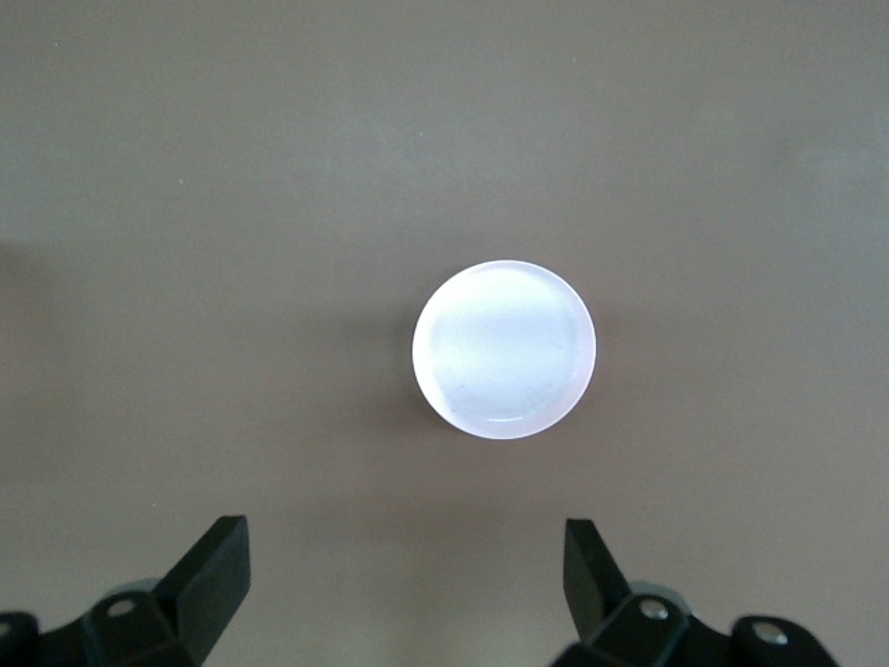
1. To aim at the white dish located at (503, 348), where should the TCP go, across and up or down?
72mm to the right, 1mm up.
2. How far forward of the tool tip is the white dish located at (503, 348), along the tool axis?
397mm.
